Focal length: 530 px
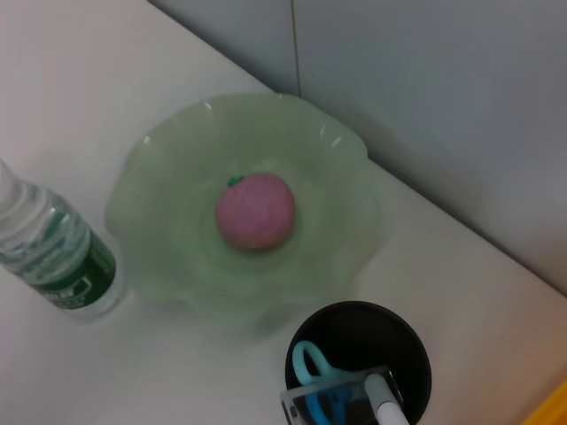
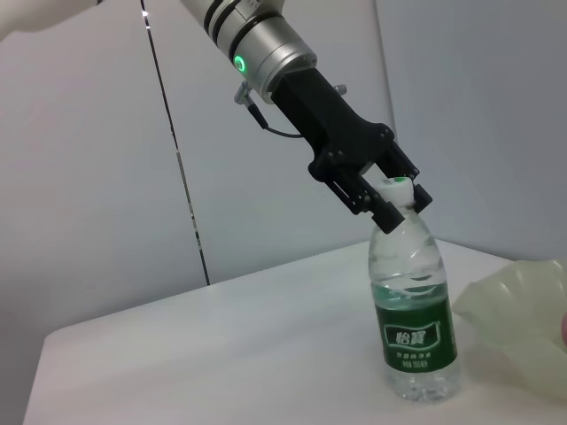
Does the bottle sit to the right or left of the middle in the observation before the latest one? left
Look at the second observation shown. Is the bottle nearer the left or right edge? right
